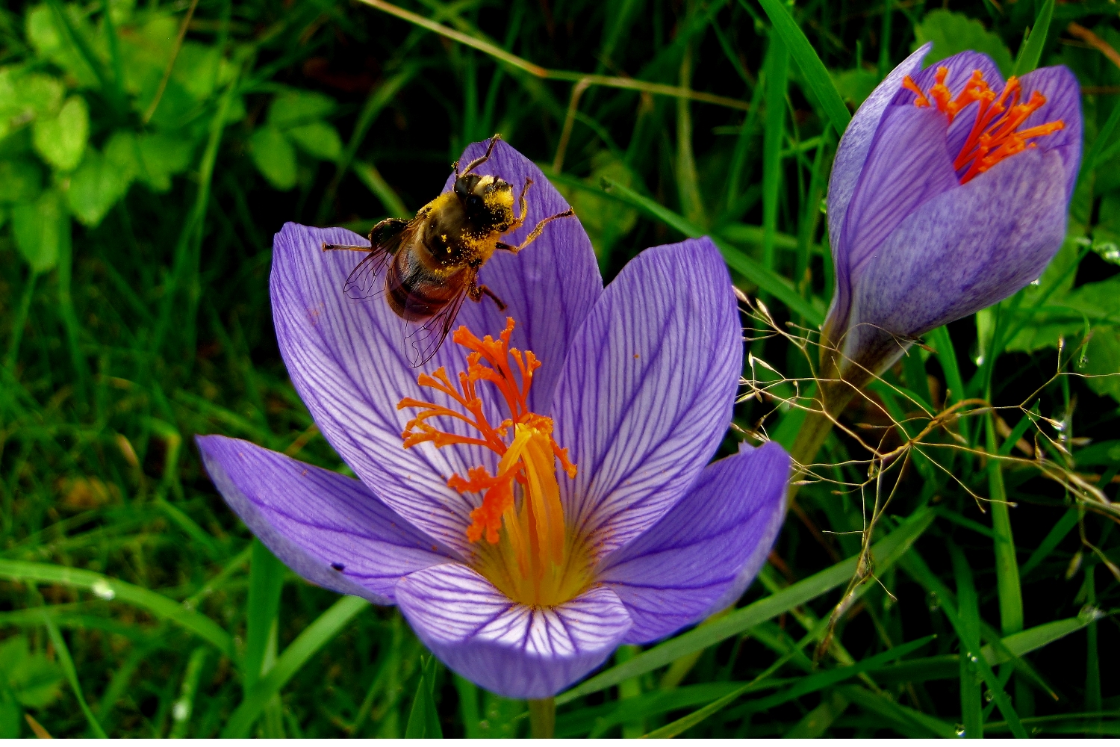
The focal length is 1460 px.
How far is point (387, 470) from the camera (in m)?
0.115
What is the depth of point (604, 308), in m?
0.113
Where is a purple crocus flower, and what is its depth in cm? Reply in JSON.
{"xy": [503, 447], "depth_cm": 11.3}
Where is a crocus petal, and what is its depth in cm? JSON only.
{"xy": [363, 379], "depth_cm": 11.6}
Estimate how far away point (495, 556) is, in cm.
11.6
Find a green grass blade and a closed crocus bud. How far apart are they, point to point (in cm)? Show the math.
Green grass blade: at (758, 609), depth ≈ 11.7 cm
Closed crocus bud: at (943, 202), depth ≈ 9.9 cm
Difference across the image ≈ 3.2 cm
Depth difference = 11.7 − 9.9 = 1.8 cm
Total distance = √(difference across the image² + depth difference²) = √(3.2² + 1.8²) = 3.7 cm
